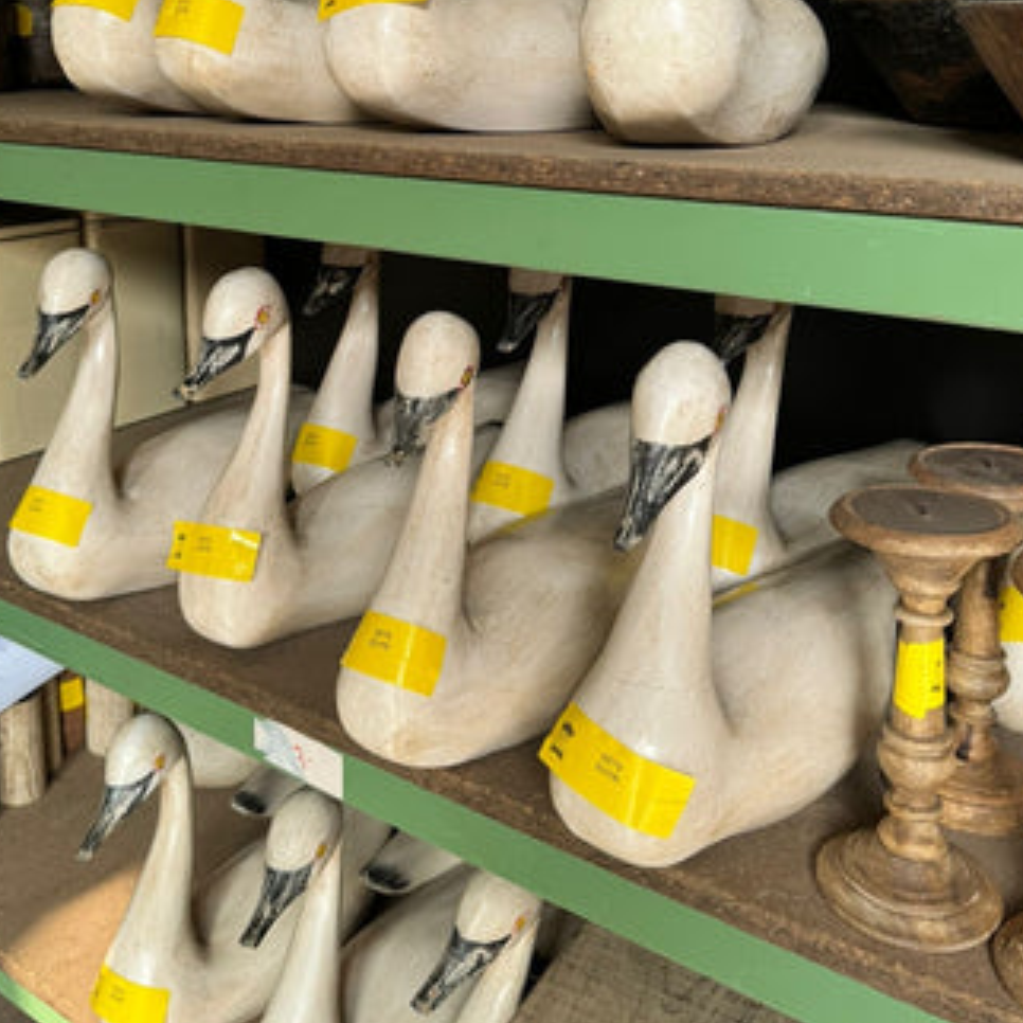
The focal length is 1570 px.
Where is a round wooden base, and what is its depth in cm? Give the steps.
Pixel: (907, 894)
Edges: (814, 865), (999, 919)
Apparent size = sqrt((999 - 814)^2 + (919 - 865)^2) = 193 px
True size: about 10.6 cm
Distance from the camera = focal length * true size / apparent size = 1570 * 10.6 / 193 = 86.2 cm
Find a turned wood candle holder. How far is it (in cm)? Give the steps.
Pixel: (916, 725)
Edges: (907, 945), (926, 487)
Apparent size = sqrt((926 - 907)^2 + (945 - 487)^2) = 458 px
True size: about 24.9 cm
Distance from the camera = focal length * true size / apparent size = 1570 * 24.9 / 458 = 85.4 cm
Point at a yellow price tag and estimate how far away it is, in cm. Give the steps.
Pixel: (614, 776)
Edges: (551, 732), (678, 818)
Apparent size = sqrt((678 - 551)^2 + (818 - 732)^2) = 153 px
True size: about 8.8 cm
Distance from the camera = focal length * true size / apparent size = 1570 * 8.8 / 153 = 90.3 cm
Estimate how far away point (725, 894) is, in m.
0.89
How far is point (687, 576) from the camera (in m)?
0.92
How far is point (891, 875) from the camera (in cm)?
86.8
